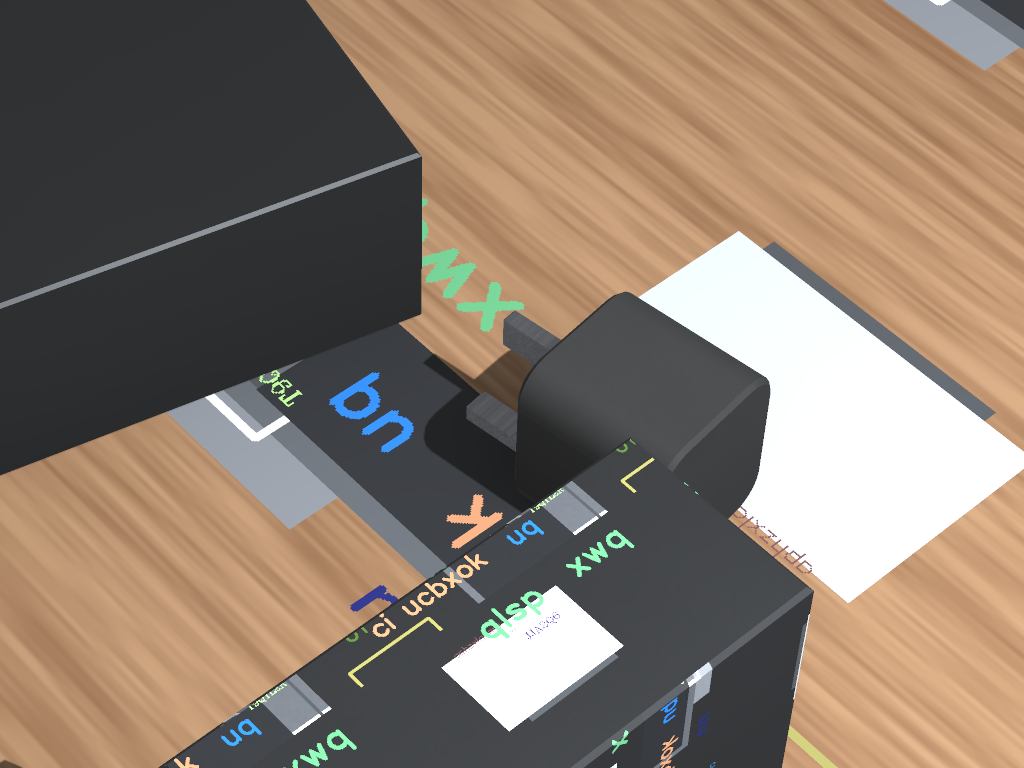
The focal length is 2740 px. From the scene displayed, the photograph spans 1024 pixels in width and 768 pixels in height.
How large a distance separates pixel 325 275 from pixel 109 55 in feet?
0.23

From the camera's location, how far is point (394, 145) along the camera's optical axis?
612 mm

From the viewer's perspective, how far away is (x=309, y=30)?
2.088ft

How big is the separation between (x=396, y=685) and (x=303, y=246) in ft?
0.84

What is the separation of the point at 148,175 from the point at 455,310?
8.8 centimetres

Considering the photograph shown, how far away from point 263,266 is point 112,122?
0.05m

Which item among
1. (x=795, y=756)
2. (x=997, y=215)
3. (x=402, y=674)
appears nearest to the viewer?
(x=402, y=674)

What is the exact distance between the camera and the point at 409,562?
1.979 feet

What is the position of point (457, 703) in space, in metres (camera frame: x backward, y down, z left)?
(-0.368, 0.043, 0.007)

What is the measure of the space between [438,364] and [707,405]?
0.09m

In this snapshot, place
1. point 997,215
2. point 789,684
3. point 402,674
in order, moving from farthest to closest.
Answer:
1. point 997,215
2. point 789,684
3. point 402,674

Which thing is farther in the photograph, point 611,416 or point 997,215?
point 997,215

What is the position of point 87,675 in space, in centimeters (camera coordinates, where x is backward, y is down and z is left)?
(-58.1, 6.2, 9.0)

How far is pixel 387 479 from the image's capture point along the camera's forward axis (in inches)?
24.35

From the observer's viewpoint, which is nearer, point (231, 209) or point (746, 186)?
point (231, 209)

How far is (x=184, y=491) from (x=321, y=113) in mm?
91

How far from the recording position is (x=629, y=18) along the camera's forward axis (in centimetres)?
72.3

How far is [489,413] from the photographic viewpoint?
61.3cm

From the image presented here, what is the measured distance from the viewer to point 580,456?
22.97 inches

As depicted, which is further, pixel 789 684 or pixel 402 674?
pixel 789 684

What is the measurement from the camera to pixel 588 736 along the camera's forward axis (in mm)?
365

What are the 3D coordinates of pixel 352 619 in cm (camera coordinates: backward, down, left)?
(-59.3, 5.1, 3.5)

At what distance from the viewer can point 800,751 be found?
0.57 metres
